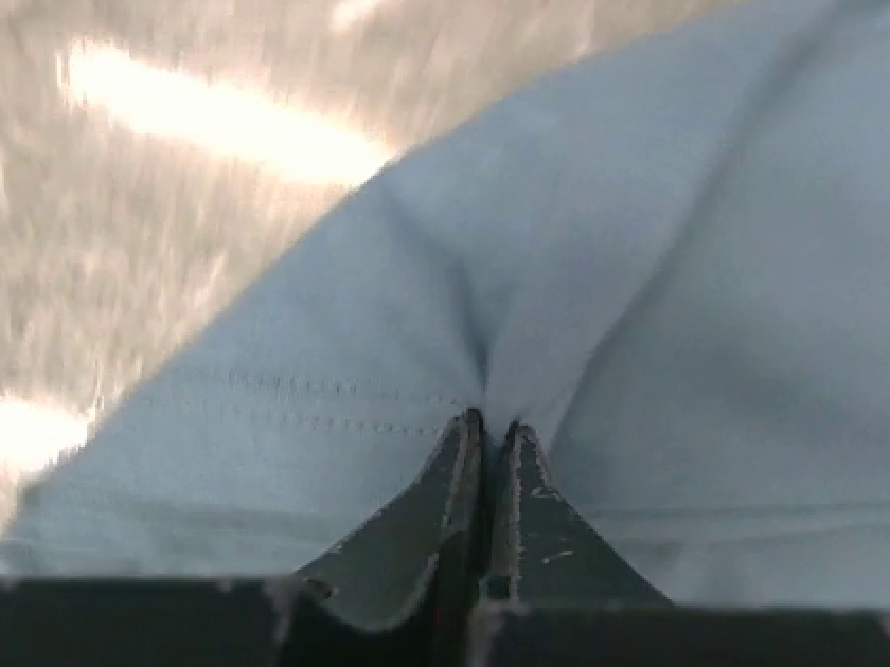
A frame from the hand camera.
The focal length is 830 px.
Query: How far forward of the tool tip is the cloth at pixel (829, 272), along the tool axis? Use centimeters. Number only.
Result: 4.5
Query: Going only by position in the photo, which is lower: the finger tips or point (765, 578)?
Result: point (765, 578)
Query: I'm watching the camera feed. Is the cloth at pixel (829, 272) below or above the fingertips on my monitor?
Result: above
